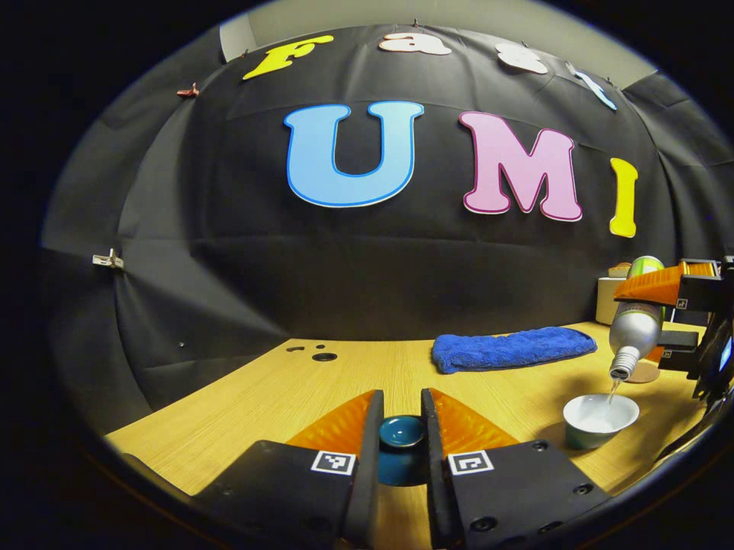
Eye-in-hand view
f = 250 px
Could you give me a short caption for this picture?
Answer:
A wrist camera looks across a wooden table toward a black backdrop decorated with large colorful letters.
How much distance separates the camera from the spot at (402, 434)? Reply in plain English.
Answer:
Estimated at 0.098 m.
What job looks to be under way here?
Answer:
It looks like a drink is being poured from a container on the right.
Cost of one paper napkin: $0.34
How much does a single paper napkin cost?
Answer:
A single paper napkin costs $0.34.
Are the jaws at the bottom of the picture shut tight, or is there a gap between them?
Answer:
There is a gap between them, with a dark teal object visible there.
Compute the norm of the vector from the spot at (402, 434) to the wooden table at (280, 398). Reply in plain English.
Answer:
Just about 0.270 m.
